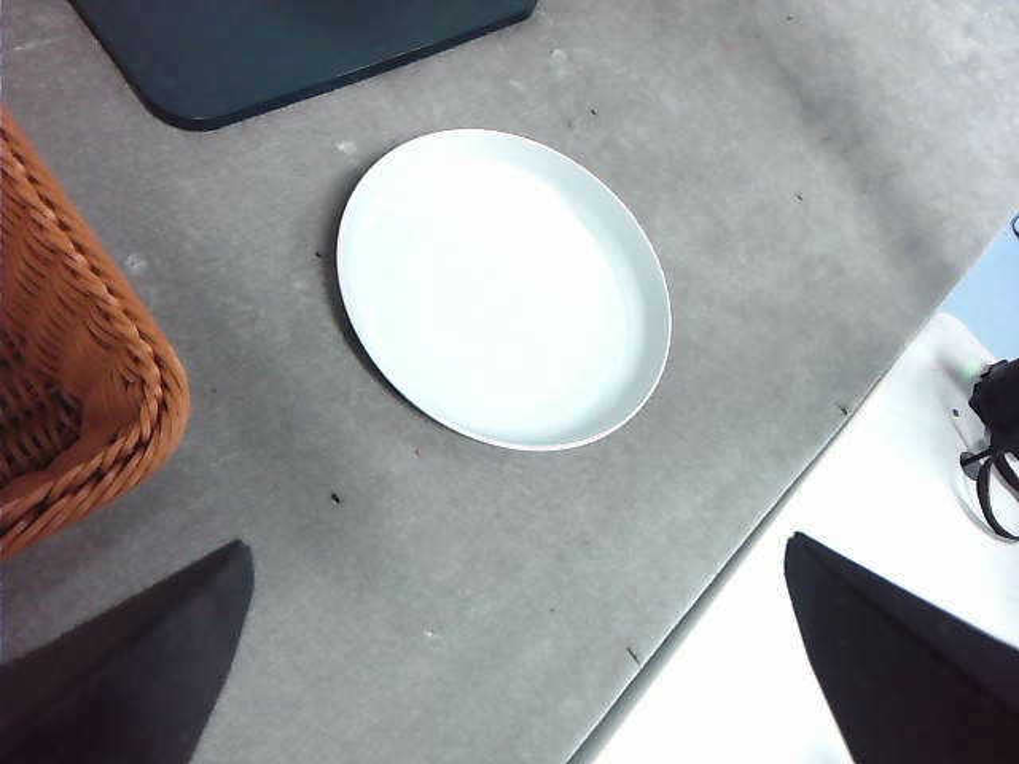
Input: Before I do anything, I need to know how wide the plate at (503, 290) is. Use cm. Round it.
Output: 19 centimetres.
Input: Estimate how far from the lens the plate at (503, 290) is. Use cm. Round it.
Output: 39 centimetres.
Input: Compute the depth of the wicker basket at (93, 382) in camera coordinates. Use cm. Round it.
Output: 27 centimetres.
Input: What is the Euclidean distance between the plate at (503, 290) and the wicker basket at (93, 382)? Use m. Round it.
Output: 0.20 metres.
